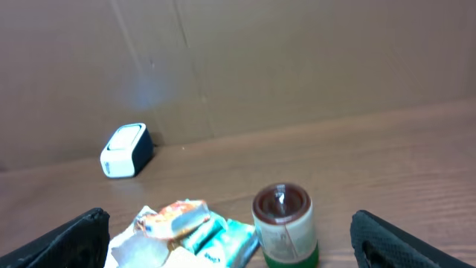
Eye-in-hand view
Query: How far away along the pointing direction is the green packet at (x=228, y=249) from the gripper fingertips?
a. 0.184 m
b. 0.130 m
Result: b
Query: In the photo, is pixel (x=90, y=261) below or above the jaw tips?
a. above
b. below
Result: b
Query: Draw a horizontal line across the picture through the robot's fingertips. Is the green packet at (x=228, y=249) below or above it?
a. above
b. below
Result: b
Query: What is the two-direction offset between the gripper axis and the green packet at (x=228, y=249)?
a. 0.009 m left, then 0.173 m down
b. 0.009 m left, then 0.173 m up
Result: a
